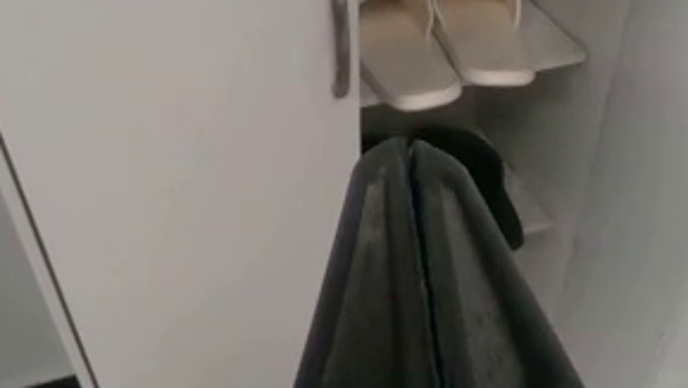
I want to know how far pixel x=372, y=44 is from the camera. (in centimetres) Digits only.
70.1
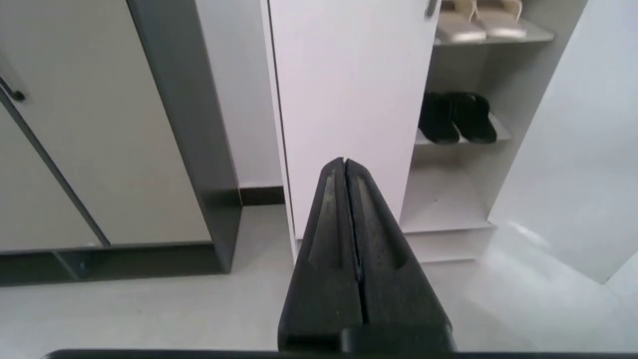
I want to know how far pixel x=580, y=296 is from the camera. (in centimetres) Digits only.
84.2
